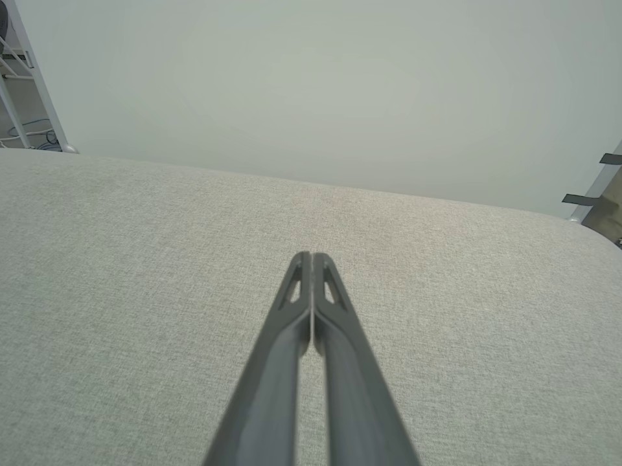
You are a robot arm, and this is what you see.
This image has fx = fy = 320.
Question: How far back from the lens is pixel (168, 66)?
(1) 1103 millimeters (2) 605 millimeters (3) 2010 millimeters (4) 332 millimeters
Answer: (2)

Question: Depth to pixel (23, 248), please.
(1) 292 millimeters (2) 538 millimeters
Answer: (1)

Question: Tell me the distance from the viewpoint to pixel (69, 406).
(1) 194 millimeters (2) 65 millimeters (3) 112 millimeters
Answer: (1)

Question: Check whether the distance from the camera to pixel (287, 182) is below 900 millimeters.
(1) Yes (2) No
Answer: (1)

